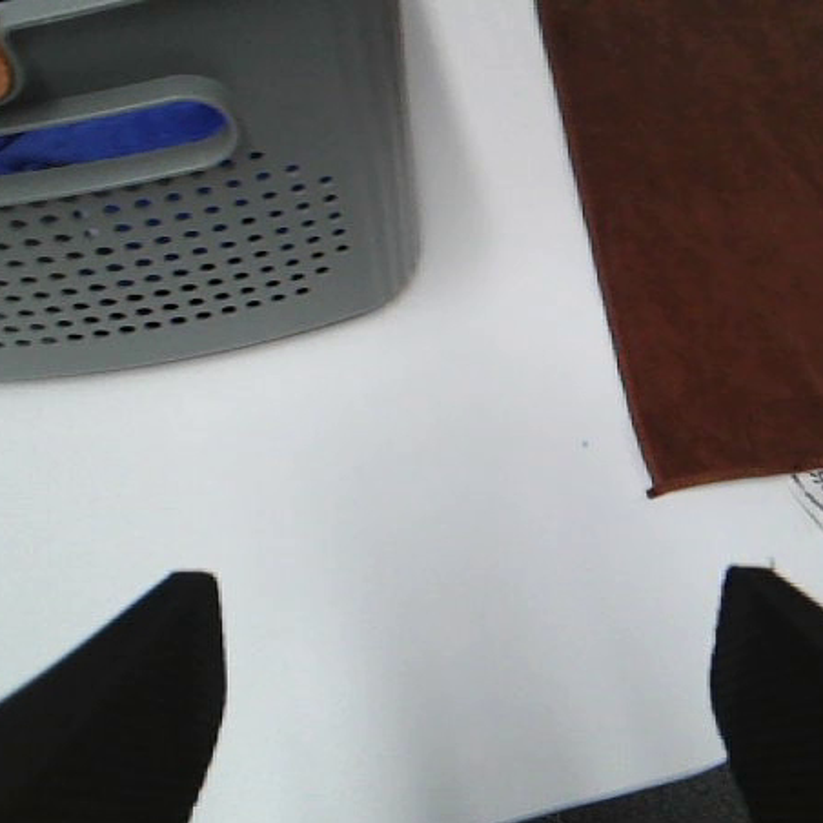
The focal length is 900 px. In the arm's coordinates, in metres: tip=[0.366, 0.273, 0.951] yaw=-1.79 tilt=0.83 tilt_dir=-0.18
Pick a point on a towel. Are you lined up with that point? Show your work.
Towel: at (816, 239)
Spot straight below the gripper: (473, 767)
Offset right in the picture ≈ 0.160 m
Offset up in the picture ≈ 0.231 m
Picture right, in the arm's axes = (cos(yaw), sin(yaw)) = (cos(-1.79), sin(-1.79)) = (-0.217, -0.976)
Picture up, in the arm's axes = (-sin(yaw), cos(yaw)) = (0.976, -0.217)
Move = offset right × picture right + offset up × picture up = 0.160 × (-0.217, -0.976) + 0.231 × (0.976, -0.217) = (0.191, -0.206) m
Target = tip + move = (0.366, 0.273) + (0.191, -0.206) = (0.557, 0.067) m
Distance to move = √(0.191² + (-0.206)²) = 0.281 m
Lined up (within 0.02 m)? 0.281 ≥ 0.02, so no
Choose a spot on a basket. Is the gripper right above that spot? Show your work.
Basket: at (144, 274)
Spot straight below the gripper: (473, 767)
Offset right in the picture ≈ -0.121 m
Offset up in the picture ≈ 0.163 m
Picture right, in the arm's axes = (cos(yaw), sin(yaw)) = (cos(-1.79), sin(-1.79)) = (-0.217, -0.976)
Picture up, in the arm's axes = (-sin(yaw), cos(yaw)) = (0.976, -0.217)
Move = offset right × picture right + offset up × picture up = -0.121 × (-0.217, -0.976) + 0.163 × (0.976, -0.217) = (0.185, 0.083) m
Target = tip + move = (0.366, 0.273) + (0.185, 0.083) = (0.551, 0.356) m
Distance to move = √(0.185² + 0.083²) = 0.203 m
Lined up (within 0.02 m)? 0.203 ≥ 0.02, so no
